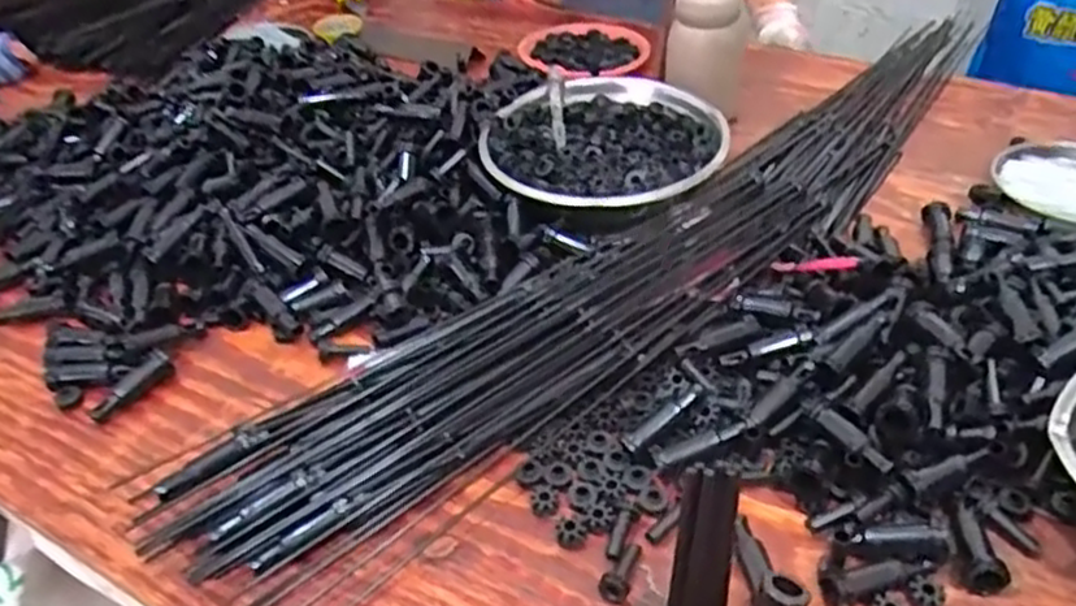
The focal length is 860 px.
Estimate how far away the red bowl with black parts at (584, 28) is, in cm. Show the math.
Endpoints: (516, 52), (651, 46)
True size ≈ 16.9 cm
Size in pixels = √((651 − 516)² + (52 − 46)²) = 135 px
Distance = focal length × true size / size in pixels = 860 × 16.9 / 135 = 107.7 cm
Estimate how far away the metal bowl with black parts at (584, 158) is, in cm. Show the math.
Endpoints: (476, 143), (730, 143)
True size ≈ 23.6 cm
Size in pixels = 730 − 476 = 254 px
Distance = focal length × true size / size in pixels = 860 × 23.6 / 254 = 79.9 cm
